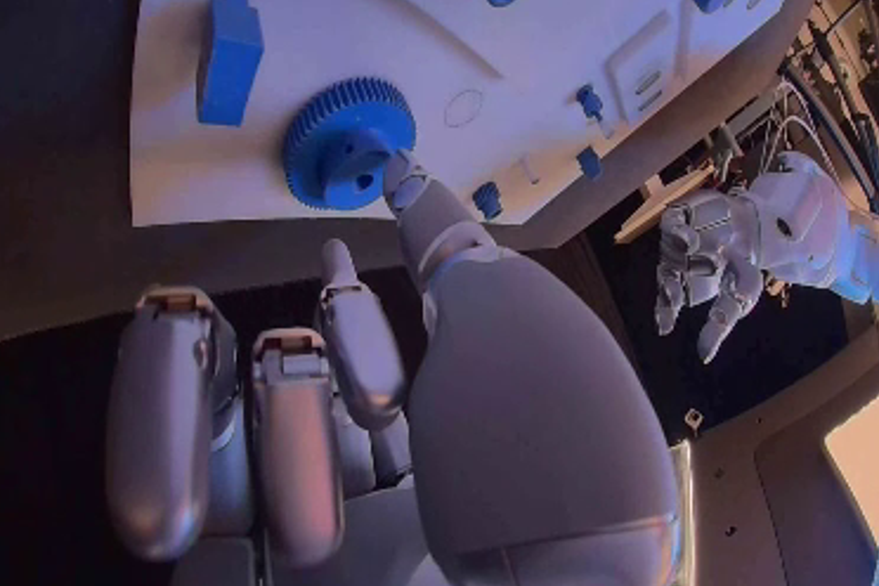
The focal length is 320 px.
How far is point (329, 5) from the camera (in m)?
0.078
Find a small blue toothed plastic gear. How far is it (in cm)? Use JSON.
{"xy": [348, 142], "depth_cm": 11.2}
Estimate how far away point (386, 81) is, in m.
0.114
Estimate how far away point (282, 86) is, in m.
0.094
